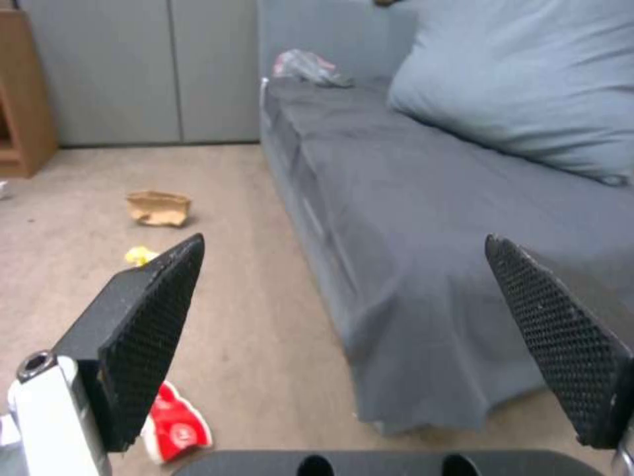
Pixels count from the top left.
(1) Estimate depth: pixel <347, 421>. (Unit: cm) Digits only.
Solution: 63.1
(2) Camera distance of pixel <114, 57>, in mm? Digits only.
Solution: 1493
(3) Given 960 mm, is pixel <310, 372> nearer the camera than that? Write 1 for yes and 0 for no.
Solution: 1
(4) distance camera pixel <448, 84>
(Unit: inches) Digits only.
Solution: 37.5
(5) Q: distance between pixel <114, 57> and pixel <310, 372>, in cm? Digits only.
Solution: 149.2
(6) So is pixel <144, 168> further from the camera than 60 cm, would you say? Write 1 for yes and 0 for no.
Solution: 1
